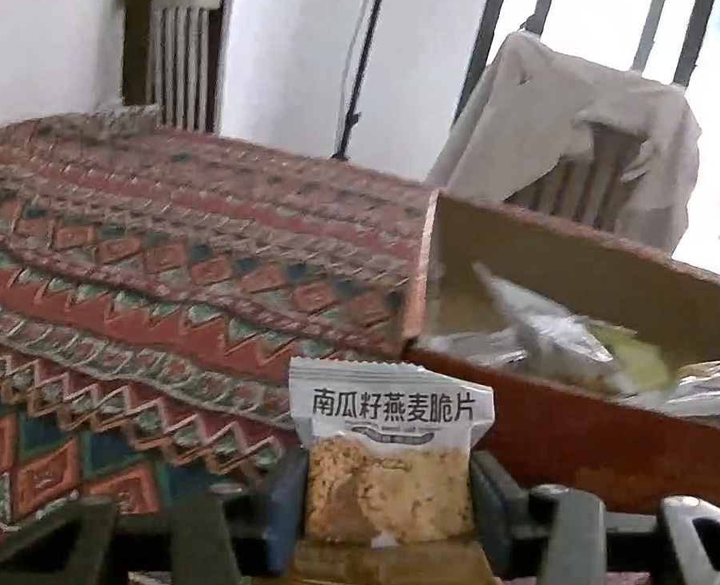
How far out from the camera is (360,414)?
0.463ft

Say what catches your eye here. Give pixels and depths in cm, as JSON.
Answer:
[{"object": "patterned tablecloth", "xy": [77, 327], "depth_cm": 30.3}, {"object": "orange cardboard box", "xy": [635, 457], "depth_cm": 23.1}]

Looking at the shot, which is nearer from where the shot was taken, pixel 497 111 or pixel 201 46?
pixel 201 46

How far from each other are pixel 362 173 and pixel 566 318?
1.430 ft

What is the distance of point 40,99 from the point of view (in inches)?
25.31

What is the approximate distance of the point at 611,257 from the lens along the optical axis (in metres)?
0.423

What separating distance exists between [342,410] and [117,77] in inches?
33.57

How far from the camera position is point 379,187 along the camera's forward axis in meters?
0.652

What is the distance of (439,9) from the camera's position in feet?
5.825

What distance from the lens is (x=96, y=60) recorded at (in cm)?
74.5

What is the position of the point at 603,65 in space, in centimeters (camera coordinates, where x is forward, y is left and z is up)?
(112.1, -50.5, 48.5)

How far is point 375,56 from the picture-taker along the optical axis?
1823mm

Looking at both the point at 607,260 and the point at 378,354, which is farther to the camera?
the point at 607,260

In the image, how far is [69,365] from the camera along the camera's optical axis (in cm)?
27.4

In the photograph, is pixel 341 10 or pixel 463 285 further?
pixel 341 10

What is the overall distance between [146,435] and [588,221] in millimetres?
1174

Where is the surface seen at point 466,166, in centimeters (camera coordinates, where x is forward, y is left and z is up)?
(122.3, -22.0, 26.7)

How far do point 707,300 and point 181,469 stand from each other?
40.7 centimetres
